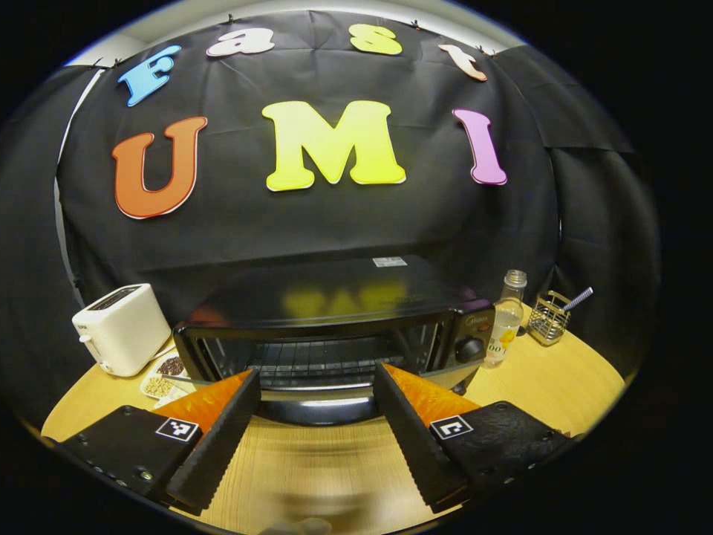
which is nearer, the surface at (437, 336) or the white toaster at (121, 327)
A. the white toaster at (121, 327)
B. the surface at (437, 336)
B
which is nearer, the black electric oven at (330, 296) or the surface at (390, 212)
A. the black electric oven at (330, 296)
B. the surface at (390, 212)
A
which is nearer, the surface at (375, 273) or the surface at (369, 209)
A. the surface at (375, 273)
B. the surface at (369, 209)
A
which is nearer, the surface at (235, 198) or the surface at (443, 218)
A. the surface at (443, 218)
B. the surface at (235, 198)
B
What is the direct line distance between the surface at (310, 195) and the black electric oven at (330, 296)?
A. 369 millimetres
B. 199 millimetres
A
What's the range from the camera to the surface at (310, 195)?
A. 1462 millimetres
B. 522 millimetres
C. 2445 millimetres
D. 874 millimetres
B
